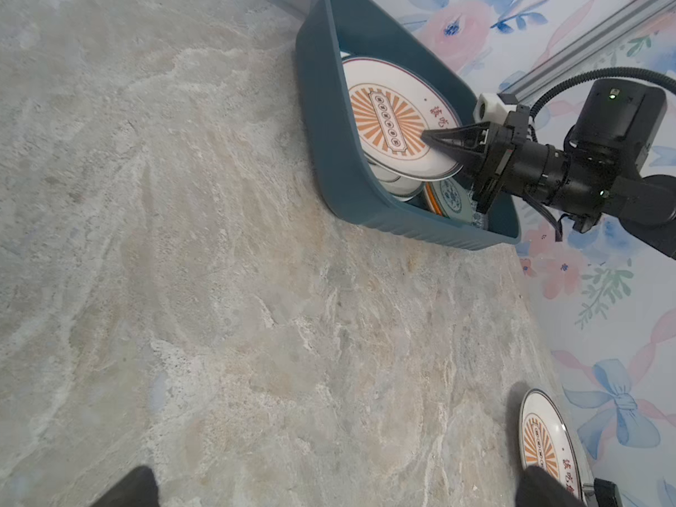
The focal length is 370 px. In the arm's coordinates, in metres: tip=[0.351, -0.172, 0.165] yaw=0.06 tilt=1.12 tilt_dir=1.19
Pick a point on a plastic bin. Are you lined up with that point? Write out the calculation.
Plastic bin: at (337, 159)
Spot straight below the gripper: (141, 486)
Gap right in the picture ~ 0.094 m
Gap up in the picture ~ 0.236 m
Picture right, in the arm's axes = (cos(yaw), sin(yaw)) = (cos(0.06), sin(0.06)) = (0.998, 0.060)
Picture up, in the arm's axes = (-sin(yaw), cos(yaw)) = (-0.060, 0.998)
Move = gap right * picture right + gap up * picture up = 0.094 * (0.998, 0.060) + 0.236 * (-0.060, 0.998) = (0.080, 0.241) m
Target = tip + move = (0.351, -0.172) + (0.080, 0.241) = (0.431, 0.069) m
Distance to move = sqrt(0.080**2 + 0.241**2) = 0.254 m
Lined up (within 0.02 m)? 0.254 >= 0.02, so no
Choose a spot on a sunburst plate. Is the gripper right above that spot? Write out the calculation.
Sunburst plate: at (385, 121)
Spot straight below the gripper: (141, 486)
Gap right in the picture ~ 0.177 m
Gap up in the picture ~ 0.346 m
Picture right, in the arm's axes = (cos(yaw), sin(yaw)) = (cos(0.06), sin(0.06)) = (0.998, 0.060)
Picture up, in the arm's axes = (-sin(yaw), cos(yaw)) = (-0.060, 0.998)
Move = gap right * picture right + gap up * picture up = 0.177 * (0.998, 0.060) + 0.346 * (-0.060, 0.998) = (0.156, 0.356) m
Target = tip + move = (0.351, -0.172) + (0.156, 0.356) = (0.507, 0.184) m
Distance to move = sqrt(0.156**2 + 0.356**2) = 0.389 m
Lined up (within 0.02 m)? 0.389 >= 0.02, so no
